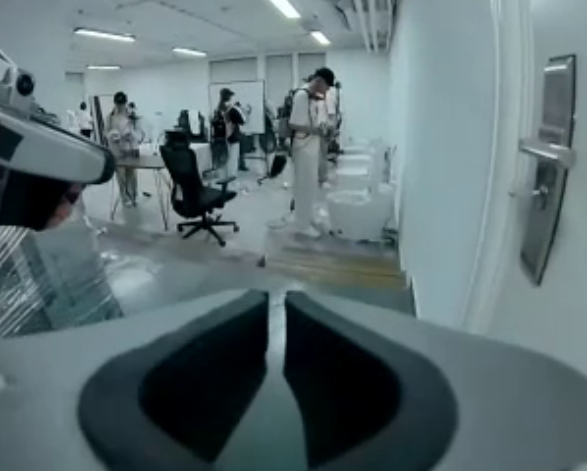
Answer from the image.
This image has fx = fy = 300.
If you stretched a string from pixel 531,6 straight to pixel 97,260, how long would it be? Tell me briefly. Approximately 150.3 cm.
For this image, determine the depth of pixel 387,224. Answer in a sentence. It's 276.3 cm away.
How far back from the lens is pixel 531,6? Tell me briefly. 31.3 cm.
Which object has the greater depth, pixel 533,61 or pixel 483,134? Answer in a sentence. That's pixel 483,134.
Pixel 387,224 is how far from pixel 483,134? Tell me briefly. Straight line: 219.0 cm.
